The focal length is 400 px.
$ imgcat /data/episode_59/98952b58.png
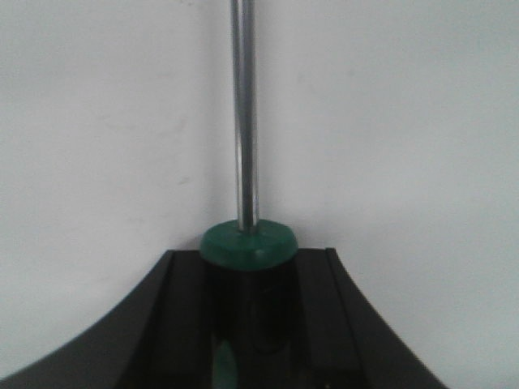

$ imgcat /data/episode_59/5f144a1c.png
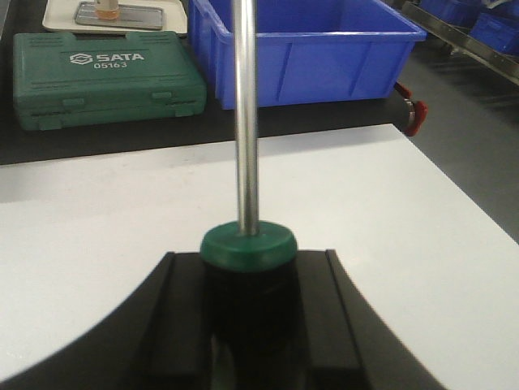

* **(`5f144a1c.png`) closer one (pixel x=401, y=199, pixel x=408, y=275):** pixel x=408, y=275
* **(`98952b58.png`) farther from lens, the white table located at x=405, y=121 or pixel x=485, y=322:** pixel x=485, y=322
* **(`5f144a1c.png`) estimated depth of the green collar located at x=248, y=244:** 11 centimeters
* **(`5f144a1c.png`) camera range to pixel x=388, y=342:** 7 centimeters
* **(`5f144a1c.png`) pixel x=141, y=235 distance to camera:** 64 centimeters
